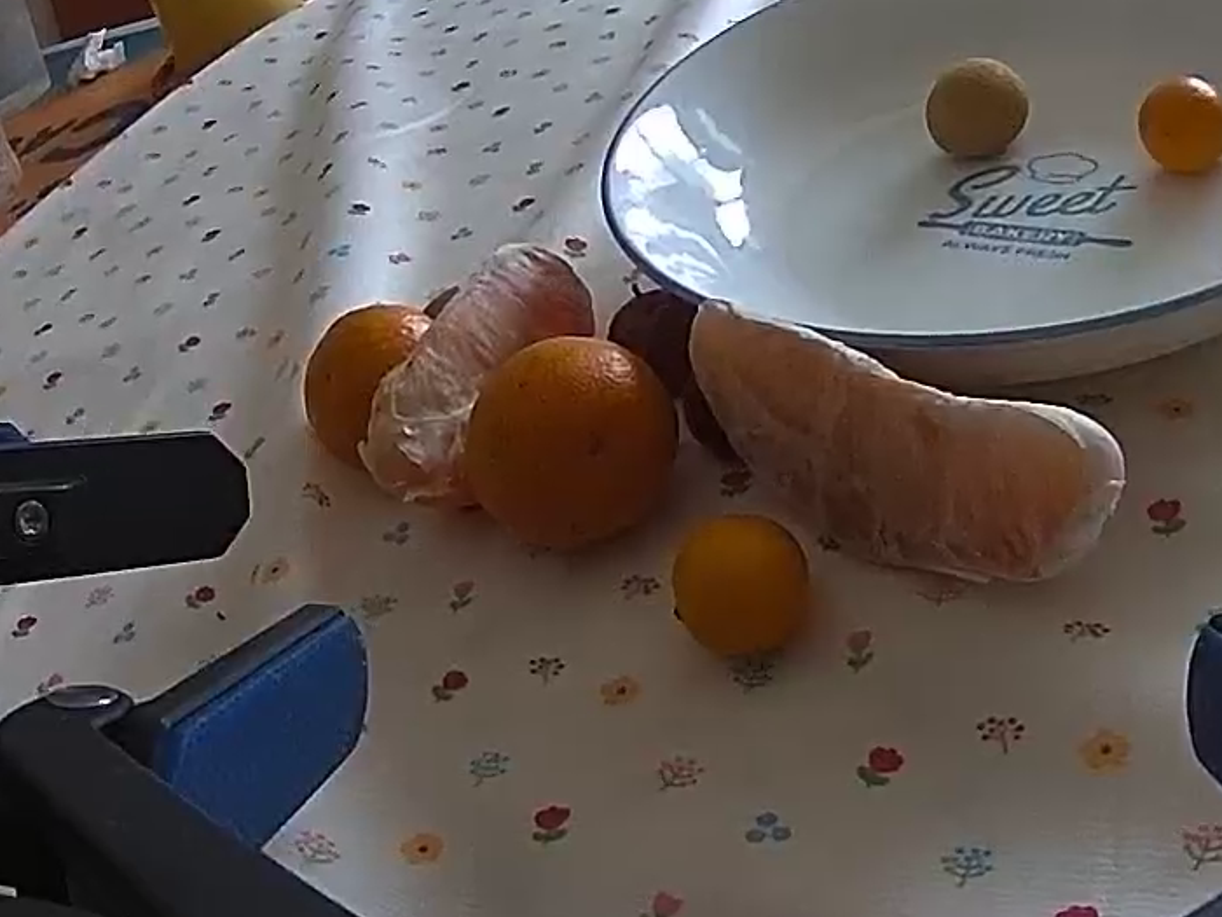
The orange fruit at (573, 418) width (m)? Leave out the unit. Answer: 0.042
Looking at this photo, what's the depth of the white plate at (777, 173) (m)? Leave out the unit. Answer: 0.351
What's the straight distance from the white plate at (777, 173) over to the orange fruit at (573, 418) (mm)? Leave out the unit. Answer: 123
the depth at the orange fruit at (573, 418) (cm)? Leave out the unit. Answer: 25.0
